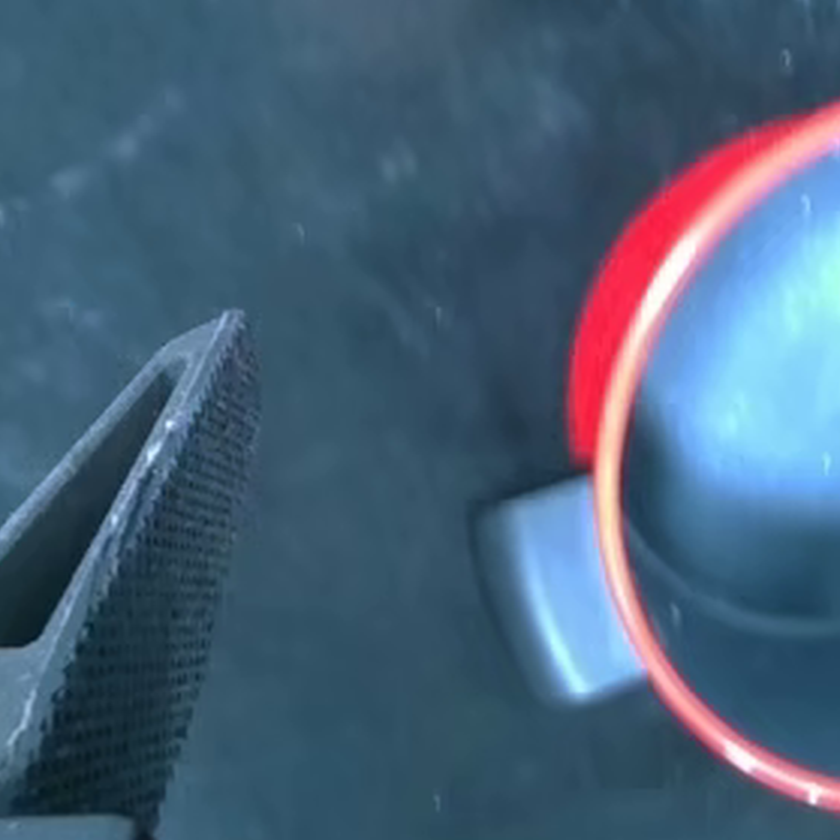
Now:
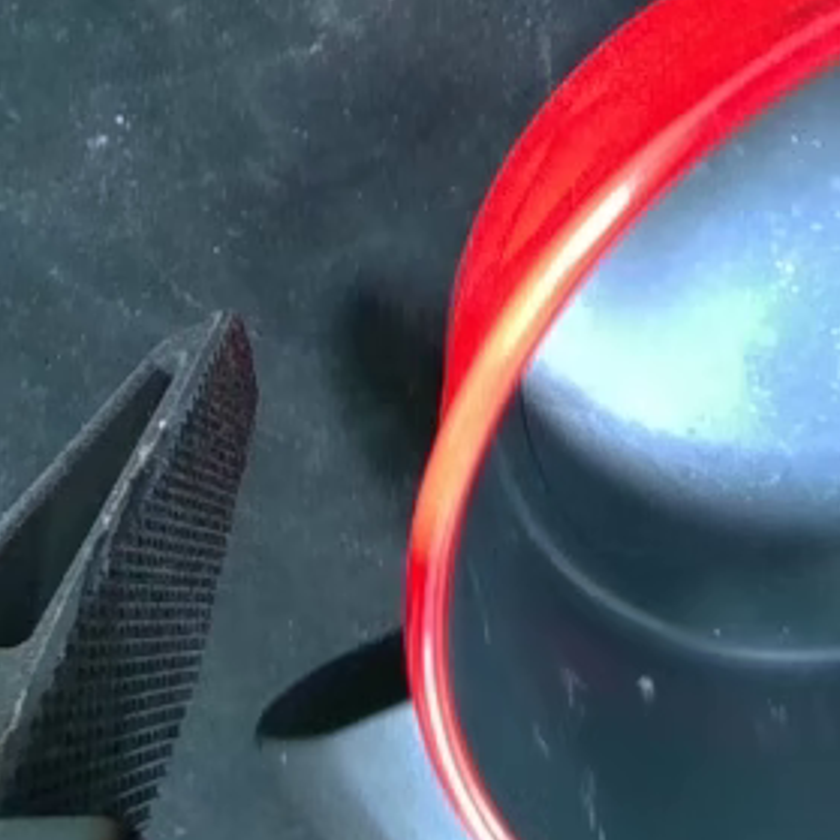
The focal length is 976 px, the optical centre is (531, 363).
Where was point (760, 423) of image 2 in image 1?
[763, 438]
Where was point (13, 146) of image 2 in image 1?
[331, 166]
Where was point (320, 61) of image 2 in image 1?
[529, 147]
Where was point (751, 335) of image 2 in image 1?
[763, 371]
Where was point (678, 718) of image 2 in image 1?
[694, 643]
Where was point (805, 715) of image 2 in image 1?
[786, 662]
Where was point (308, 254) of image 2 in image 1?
[494, 266]
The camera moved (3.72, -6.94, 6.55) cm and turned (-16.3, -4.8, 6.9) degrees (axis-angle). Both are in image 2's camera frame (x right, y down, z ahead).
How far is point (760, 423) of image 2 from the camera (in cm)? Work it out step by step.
In image 1: (763, 438)
Lens distortion: small
With the camera's turn undone = (763, 438) rotated by (16.3, 4.8, -6.9) degrees = (849, 121)
Shift in y = 121 - 423 = -302 px
Pixels from centre = 121 - 363 = -242 px
Depth = (focal length · move down - pixels from centre · move ahead) / shift = (976 · (-6.94) - (-242) · 6.55) / (-302) = (-6773.44 - (-1585.1)) / (-302) = -5188.34 / (-302) = 17.2 cm
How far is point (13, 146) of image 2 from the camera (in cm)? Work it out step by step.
In image 1: (331, 166)
Lens distortion: small
With the camera's turn undone = (331, 166) rotated by (16.3, 4.8, -6.9) degrees = (358, -119)
Shift in x = 358 - 13 = 345 px
Pixels from centre = 358 - 531 = -173 px
Depth = (focal length · move right - pixels from centre · move ahead) / shift = (976 · 3.72 - (-173) · 6.55) / 345 = (3630.72 - (-1133.15)) / 345 = 4763.87 / 345 = 13.8 cm
